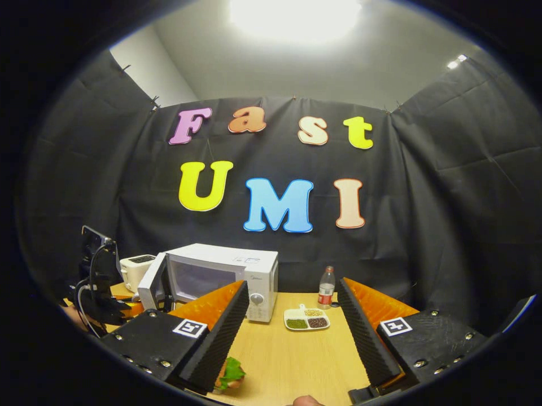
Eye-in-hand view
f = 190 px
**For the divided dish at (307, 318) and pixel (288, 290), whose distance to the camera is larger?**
Farther: pixel (288, 290)

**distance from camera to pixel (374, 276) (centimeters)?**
It's roughly 78.4 centimeters from the lens.

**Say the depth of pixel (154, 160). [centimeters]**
It's about 100.1 centimeters away.

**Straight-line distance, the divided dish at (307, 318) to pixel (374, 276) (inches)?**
I get 20.1 inches.

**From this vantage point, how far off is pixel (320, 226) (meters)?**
The camera is 0.889 meters from pixel (320, 226).

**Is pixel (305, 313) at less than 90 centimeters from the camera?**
yes

